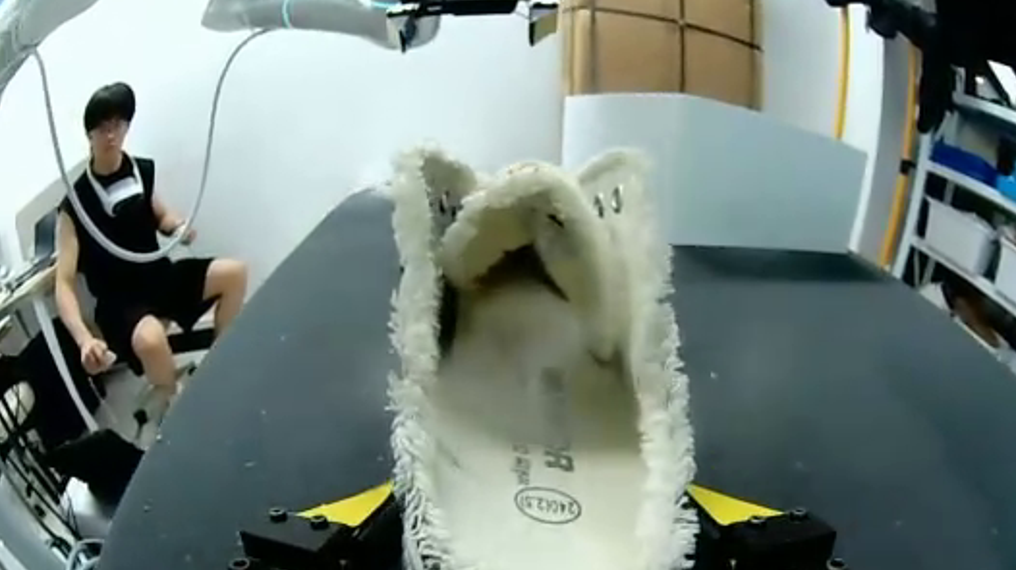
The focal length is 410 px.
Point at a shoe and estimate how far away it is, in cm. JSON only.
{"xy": [537, 387], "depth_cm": 13.2}
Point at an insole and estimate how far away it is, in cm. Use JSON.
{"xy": [537, 474], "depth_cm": 10.8}
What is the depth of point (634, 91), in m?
1.203
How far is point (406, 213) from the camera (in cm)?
10.3
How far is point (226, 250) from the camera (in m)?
1.354
